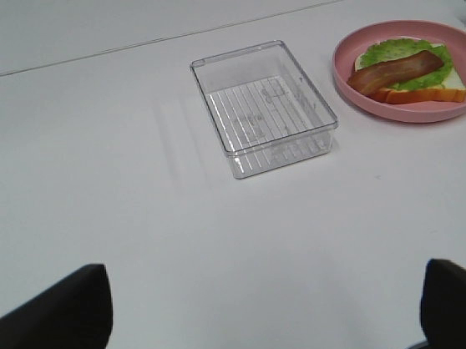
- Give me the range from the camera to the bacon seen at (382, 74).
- ~53.3 centimeters
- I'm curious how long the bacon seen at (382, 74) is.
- ~12.0 centimeters
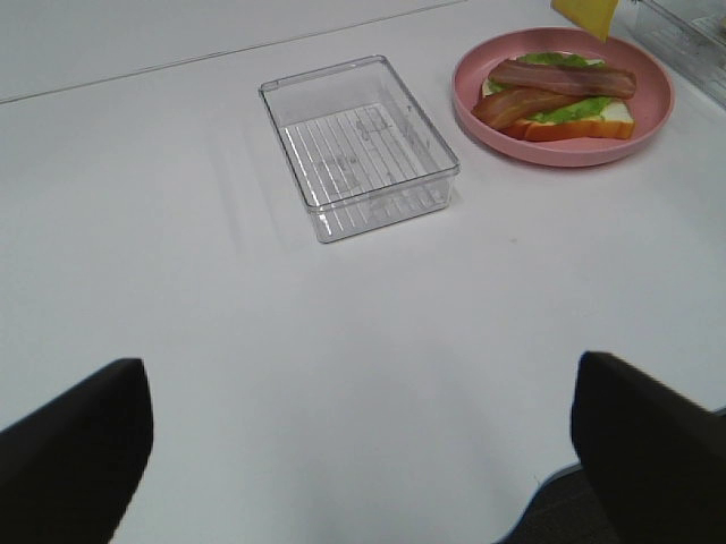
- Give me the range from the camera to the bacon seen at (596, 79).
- ~54.2 centimeters
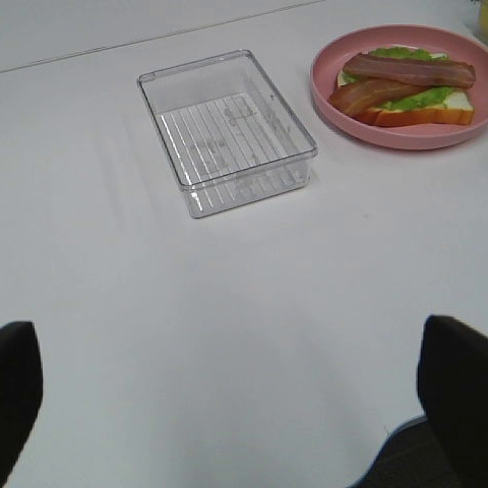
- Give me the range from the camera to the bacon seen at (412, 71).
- ~53.9 centimeters
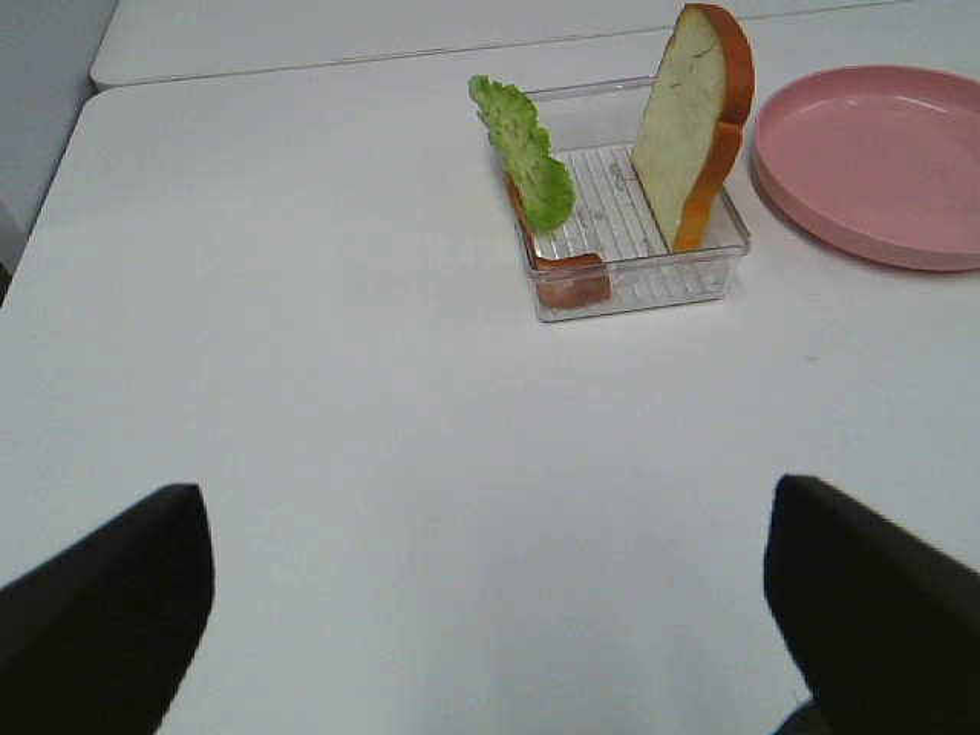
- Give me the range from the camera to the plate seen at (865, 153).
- ~56.2 centimeters
